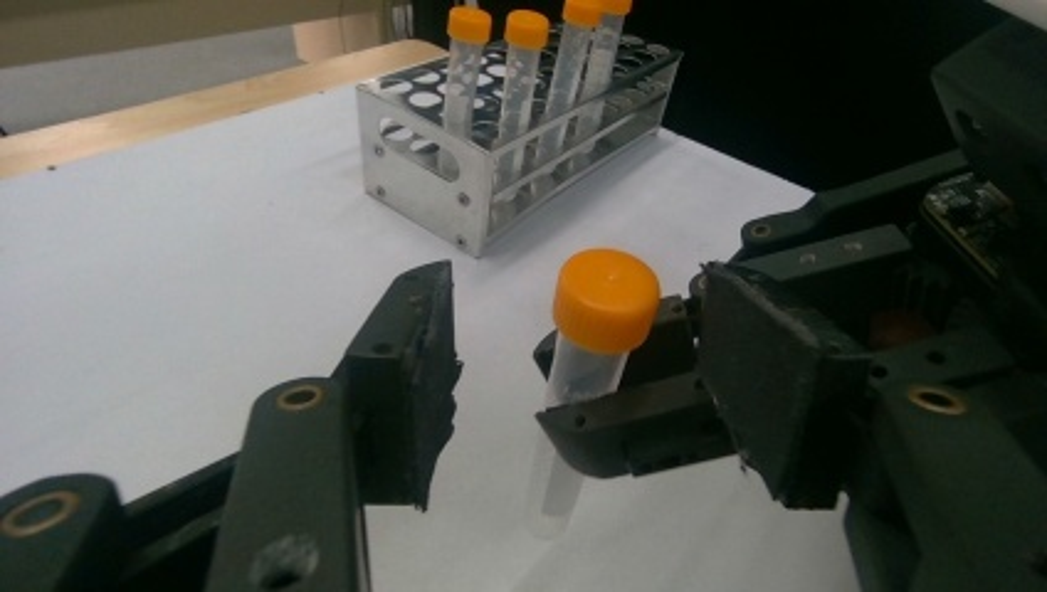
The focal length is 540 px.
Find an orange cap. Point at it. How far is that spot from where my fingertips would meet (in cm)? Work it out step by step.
Where the fingertips would meet: pixel (570, 305), depth ≈ 11.2 cm
Orange cap: pixel (608, 292), depth ≈ 10.9 cm
Forward = object depth − fingertip depth = 10.9 − 11.2 = -0.3 cm
Right of the fingertips ≈ 0.8 cm
Down from the fingertips ≈ -0.3 cm
Straight-line distance = √(forward² + right² + down²) = √((-0.3)² + 0.8² + (-0.3)²) = 0.9 cm
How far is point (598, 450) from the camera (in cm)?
12.1
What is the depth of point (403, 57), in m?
0.589
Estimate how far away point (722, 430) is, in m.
0.116
